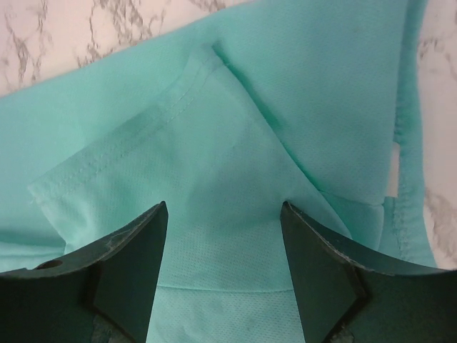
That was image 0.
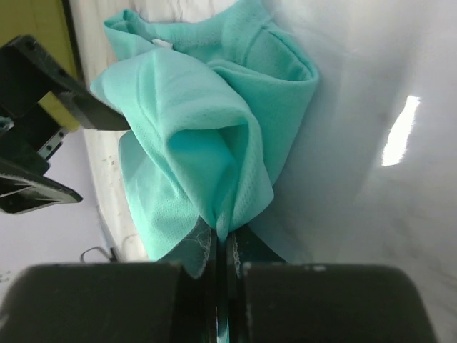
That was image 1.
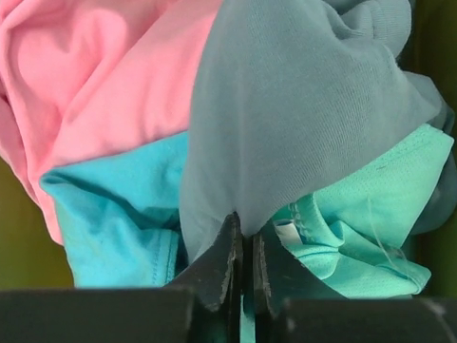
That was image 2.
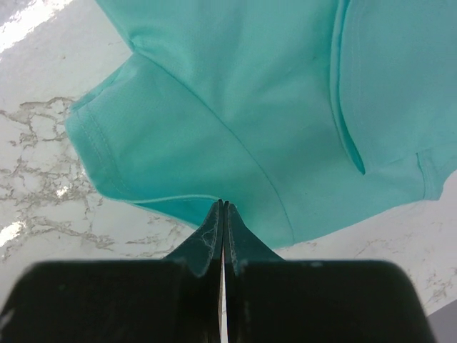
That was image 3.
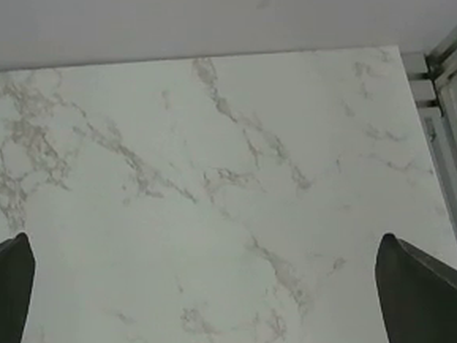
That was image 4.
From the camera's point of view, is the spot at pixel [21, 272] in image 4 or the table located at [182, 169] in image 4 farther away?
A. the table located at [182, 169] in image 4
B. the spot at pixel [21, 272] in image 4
A
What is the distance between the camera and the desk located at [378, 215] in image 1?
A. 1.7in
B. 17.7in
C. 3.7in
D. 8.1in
C
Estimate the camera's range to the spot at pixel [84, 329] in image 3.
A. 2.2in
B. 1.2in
B
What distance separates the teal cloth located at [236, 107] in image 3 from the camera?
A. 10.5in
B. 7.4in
B
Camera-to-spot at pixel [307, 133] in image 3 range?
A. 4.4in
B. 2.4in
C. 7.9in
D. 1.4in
C
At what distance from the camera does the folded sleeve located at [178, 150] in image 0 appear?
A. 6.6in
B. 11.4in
A
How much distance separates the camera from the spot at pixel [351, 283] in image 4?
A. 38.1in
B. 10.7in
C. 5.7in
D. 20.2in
D
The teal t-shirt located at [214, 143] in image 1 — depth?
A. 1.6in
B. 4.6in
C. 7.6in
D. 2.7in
B
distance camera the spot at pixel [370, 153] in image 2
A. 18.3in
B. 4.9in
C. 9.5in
B
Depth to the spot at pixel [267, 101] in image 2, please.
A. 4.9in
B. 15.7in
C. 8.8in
A
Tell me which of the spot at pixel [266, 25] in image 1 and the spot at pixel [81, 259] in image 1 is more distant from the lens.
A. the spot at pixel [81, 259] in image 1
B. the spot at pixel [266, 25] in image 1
A
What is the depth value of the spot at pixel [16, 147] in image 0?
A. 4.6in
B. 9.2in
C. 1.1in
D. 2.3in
B
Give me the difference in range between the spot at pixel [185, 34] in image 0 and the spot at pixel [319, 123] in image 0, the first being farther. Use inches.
0.9in
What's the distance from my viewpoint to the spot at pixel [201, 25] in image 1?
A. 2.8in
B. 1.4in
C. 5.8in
C
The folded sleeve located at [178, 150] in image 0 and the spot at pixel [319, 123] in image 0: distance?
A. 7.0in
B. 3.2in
B
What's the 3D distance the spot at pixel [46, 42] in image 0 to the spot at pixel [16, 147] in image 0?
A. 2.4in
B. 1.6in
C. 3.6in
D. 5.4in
C
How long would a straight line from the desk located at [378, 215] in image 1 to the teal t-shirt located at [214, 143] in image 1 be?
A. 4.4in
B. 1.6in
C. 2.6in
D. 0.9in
C
